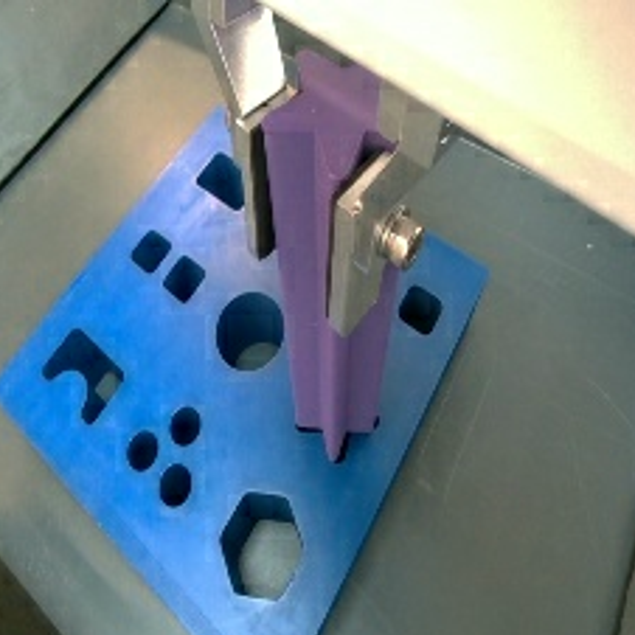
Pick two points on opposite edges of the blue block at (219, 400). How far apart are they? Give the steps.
Actual size: about 22.7 cm
Opposite edges: (57, 307), (383, 495)
Size in the image = sqrt((383 - 57)^2 + (495 - 307)^2) = 376 px
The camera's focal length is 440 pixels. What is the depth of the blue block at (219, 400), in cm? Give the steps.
Depth = focal length * actual size / size in the image = 440 * 22.7 / 376 = 26.6 cm
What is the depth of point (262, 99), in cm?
13.0
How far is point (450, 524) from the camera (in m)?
0.269
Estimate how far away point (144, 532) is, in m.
0.234
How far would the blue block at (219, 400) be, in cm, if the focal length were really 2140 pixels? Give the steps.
Depth = focal length * actual size / size in the image = 2140 * 22.7 / 376 = 129.2 cm
